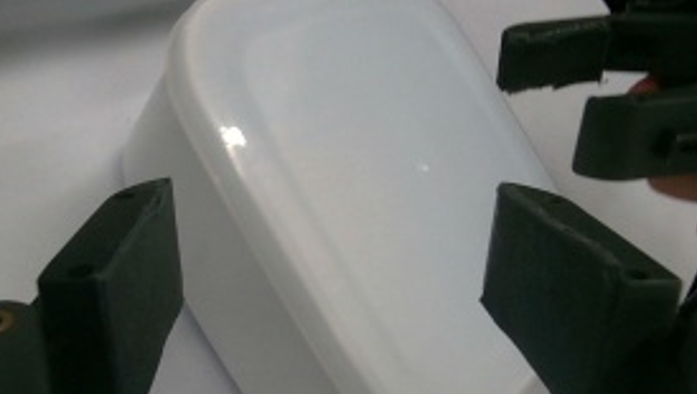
**Question:** Checking: how far is the container at [357, 186] from my camera right now?
[A] 5.4 in
[B] 7.6 in
**Answer:** A

**Question:** Checking: how far is the surface at [459, 181] from my camera right now?
[A] 11.9 in
[B] 21.9 in
[C] 3.5 in
[D] 6.4 in
**Answer:** D

**Question:** Checking: how far is the surface at [103, 90] from my camera right now?
[A] 29.7 in
[B] 6.9 in
[C] 14.3 in
**Answer:** B

**Question:** Checking: how far is the surface at [347, 319] from my camera right now?
[A] 4.6 in
[B] 22.9 in
[C] 13.4 in
[D] 7.9 in
**Answer:** A

**Question:** Checking: how far is the surface at [171, 49] from my camera right now?
[A] 12.8 in
[B] 7.8 in
[C] 4.8 in
**Answer:** C

